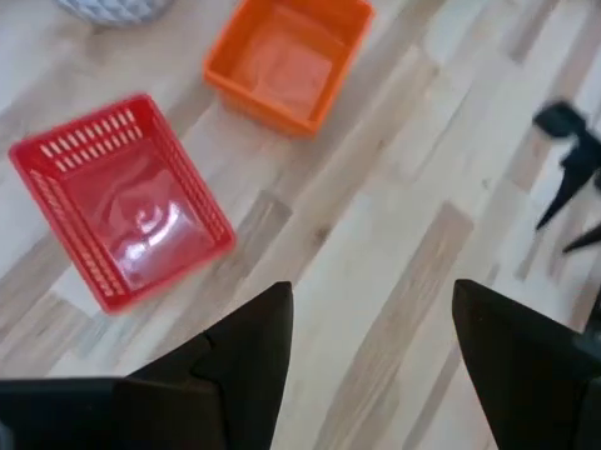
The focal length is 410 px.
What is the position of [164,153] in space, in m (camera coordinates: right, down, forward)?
(-0.126, -0.067, 0.392)

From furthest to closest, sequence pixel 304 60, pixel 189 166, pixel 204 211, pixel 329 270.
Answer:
pixel 304 60, pixel 329 270, pixel 204 211, pixel 189 166

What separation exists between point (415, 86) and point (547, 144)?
19.7cm

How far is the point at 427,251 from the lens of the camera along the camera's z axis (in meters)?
0.441

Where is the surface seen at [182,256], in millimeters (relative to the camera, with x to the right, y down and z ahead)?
(-109, 30, 388)

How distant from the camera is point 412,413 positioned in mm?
403

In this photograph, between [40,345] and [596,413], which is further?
[40,345]

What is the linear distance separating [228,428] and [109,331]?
1.139 feet

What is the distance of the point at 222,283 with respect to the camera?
393 mm

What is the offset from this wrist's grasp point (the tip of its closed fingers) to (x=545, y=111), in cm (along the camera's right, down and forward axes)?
(18.8, -11.7, 21.9)

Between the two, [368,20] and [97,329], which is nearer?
[97,329]

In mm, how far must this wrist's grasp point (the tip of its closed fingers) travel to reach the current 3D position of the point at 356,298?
314

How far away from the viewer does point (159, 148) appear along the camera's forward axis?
1.302 feet

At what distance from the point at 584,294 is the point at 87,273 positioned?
0.538 m

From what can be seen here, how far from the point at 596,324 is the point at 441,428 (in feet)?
0.780

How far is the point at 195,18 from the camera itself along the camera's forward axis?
0.441m

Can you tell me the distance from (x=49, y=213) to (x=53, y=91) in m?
0.143

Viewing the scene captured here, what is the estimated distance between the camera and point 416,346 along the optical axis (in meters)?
0.417

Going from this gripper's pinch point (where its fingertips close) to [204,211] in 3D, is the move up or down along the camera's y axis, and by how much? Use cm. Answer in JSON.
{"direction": "up", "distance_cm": 3.2}

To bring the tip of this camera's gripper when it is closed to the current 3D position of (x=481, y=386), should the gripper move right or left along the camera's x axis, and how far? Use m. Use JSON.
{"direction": "right", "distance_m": 0.021}

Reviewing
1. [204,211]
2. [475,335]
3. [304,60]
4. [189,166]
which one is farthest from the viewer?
[304,60]

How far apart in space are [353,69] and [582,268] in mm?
376

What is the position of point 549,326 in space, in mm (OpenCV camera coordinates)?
(47, 19, 72)

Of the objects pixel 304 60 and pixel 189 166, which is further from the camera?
pixel 304 60

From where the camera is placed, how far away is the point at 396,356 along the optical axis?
411 millimetres

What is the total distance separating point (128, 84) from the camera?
413mm

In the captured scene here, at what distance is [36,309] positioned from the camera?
1.183 ft
